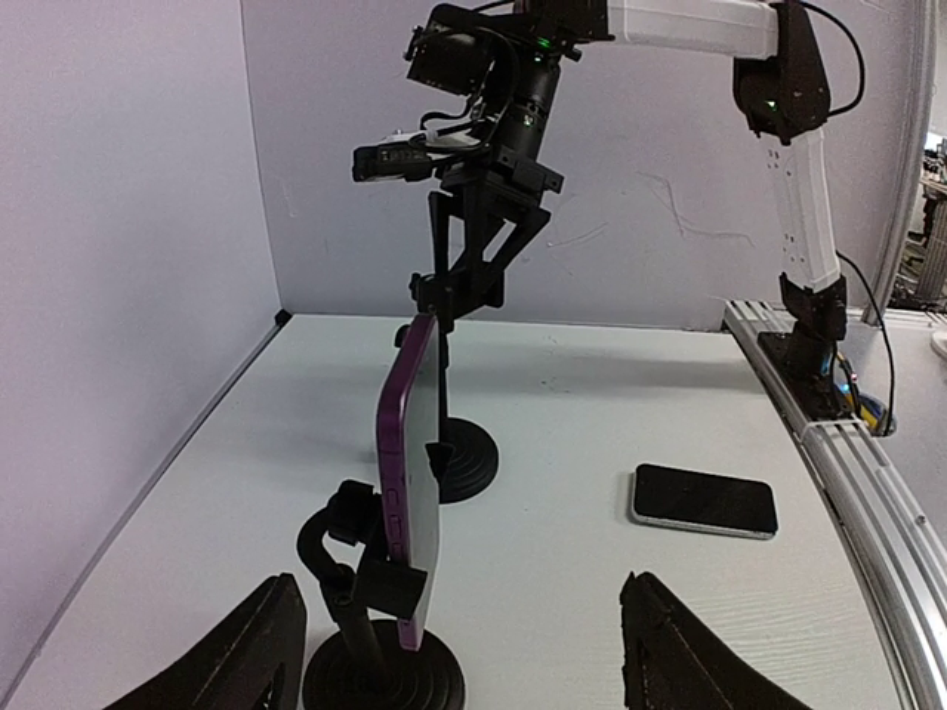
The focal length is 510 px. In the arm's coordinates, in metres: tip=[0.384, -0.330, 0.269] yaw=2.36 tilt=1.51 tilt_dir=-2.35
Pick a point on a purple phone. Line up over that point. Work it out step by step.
Purple phone: at (410, 474)
Where the gripper would land: below the image
Error right in the image: about -0.017 m
Error up in the image: about 0.059 m
Image right, in the arm's axes = (cos(yaw), sin(yaw)) = (cos(2.36), sin(2.36)) = (-0.710, 0.704)
Image up, in the arm's axes = (-sin(yaw), cos(yaw)) = (-0.704, -0.710)
Move = error right * image right + error up * image up = -0.017 * (-0.710, 0.704) + 0.059 * (-0.704, -0.710) = (-0.029, -0.054) m
New position = tip + move = (0.384, -0.330) + (-0.029, -0.054) = (0.355, -0.384) m
Length of the move = sqrt((-0.029)^2 + (-0.054)^2) = 0.061 m
Already lined up (within 0.02 m)? 0.061 >= 0.02, so no
